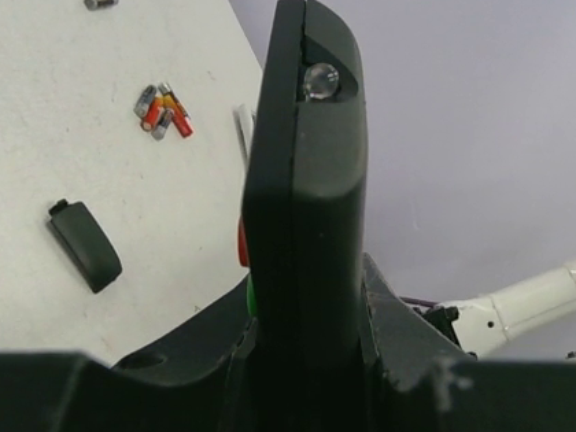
distance from camera to the small black battery cover?
[1] 13 in
[2] 8 in
[3] 22 in
[4] 5 in
1
Would you mind estimating how wide the small black battery cover is (inches)? A rough figure will do.
1 in
